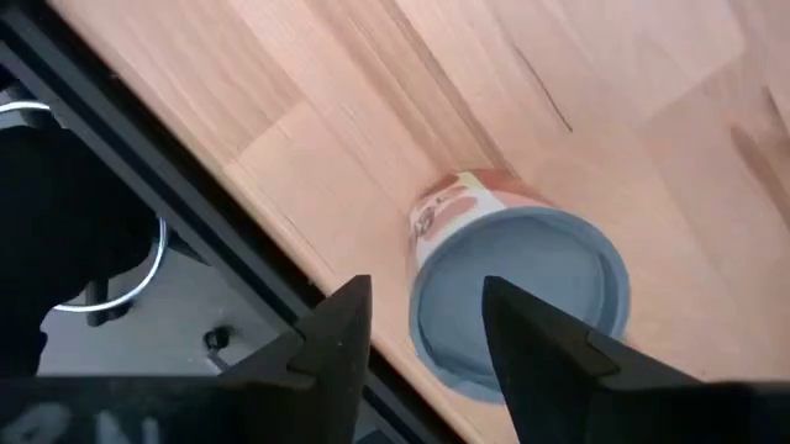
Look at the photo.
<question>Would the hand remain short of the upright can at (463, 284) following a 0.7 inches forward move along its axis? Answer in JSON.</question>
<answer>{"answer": false}</answer>
